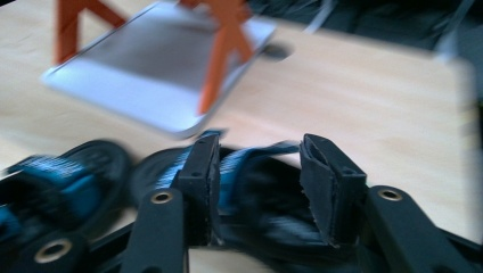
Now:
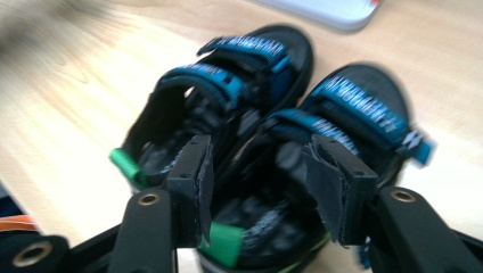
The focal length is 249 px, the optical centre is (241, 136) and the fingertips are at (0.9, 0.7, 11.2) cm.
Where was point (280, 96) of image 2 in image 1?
[91, 211]
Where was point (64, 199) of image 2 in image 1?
out of view
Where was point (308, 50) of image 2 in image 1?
[126, 161]
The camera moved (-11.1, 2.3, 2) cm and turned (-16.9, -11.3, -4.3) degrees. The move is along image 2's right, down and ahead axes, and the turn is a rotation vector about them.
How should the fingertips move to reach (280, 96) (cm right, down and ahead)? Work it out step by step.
Same point in image 1: (91, 211)
Lens distortion: small
With the camera's turn undone = (91, 211) rotated by (16.9, 11.3, 4.3) degrees = (154, 124)
Disparity in x = 154 - 280 = -126 px
Pixels from centre = 154 - 241 = -87 px
Depth = (focal length × move right - pixels from centre × move ahead) / disparity = (249 × (-11.1) - (-87) × 2) / (-126) = (-2763.9 - (-174)) / (-126) = -2589.9 / (-126) = 20.6 cm
Right of the camera = (x - centre x) × depth / focal length = (280 - 241) × 20.6 / 249 = 3.2 cm
Down from the camera = (y - centre y) × depth / focal length = (96 - 136) × 20.6 / 249 = -3.3 cm
From the fingertips = (right, down, depth) - fingertips = (3.2, -3.3, 20.6) - (0.9, 0.7, 11.2) = (2.3, -4.0, 9.4) cm
Between the fingers? no
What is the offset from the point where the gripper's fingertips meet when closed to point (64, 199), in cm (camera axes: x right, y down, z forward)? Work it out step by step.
Same point in image 1: out of view, so can't triangulate
Depth by eye ≈ 21.9 cm
Right of the camera ≈ -15.8 cm
Down from the camera ≈ 5.7 cm
From the fingertips = (right, down, depth) - fingertips = (-15.8, 5.7, 21.9) - (0.9, 0.7, 11.2) = (-16.7, 5.0, 10.7) cm
Between the fingers? no
